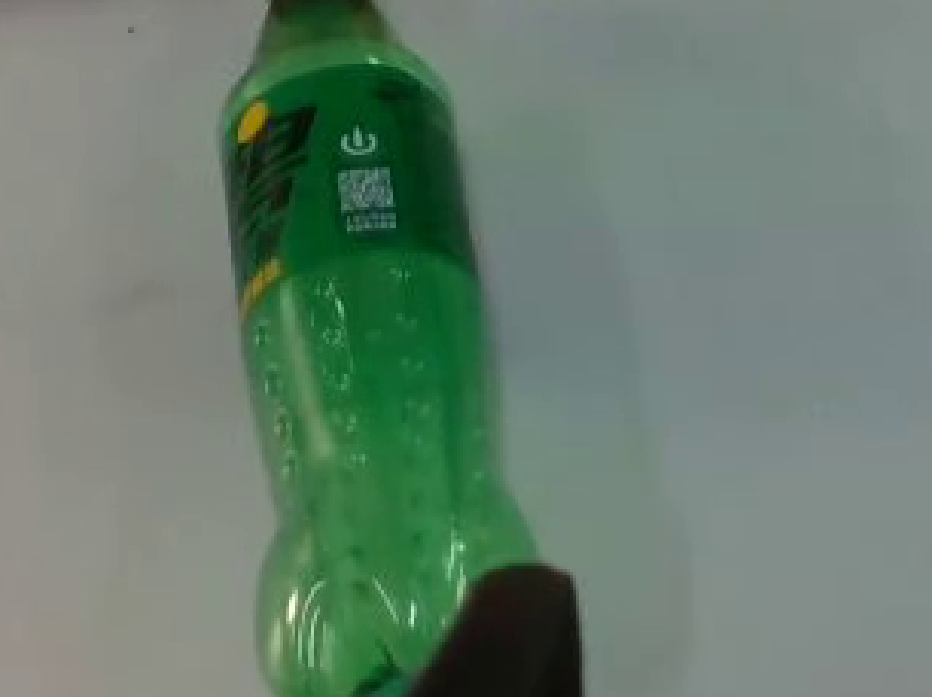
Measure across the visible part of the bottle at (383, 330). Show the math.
Actual size ≈ 5.4 cm
Edges: (244, 340), (481, 323)
Size in pixels = √((481 − 244)² + (340 − 323)²) = 238 px
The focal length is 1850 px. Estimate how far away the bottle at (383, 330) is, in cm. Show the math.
Depth = focal length × actual size / size in pixels = 1850 × 5.4 / 238 = 42.0 cm
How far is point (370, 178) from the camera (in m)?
0.434
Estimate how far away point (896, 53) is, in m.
0.534
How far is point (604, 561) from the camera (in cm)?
43.6
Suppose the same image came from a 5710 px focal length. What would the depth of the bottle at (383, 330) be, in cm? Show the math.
Depth = focal length × actual size / size in pixels = 5710 × 5.4 / 238 = 129.6 cm
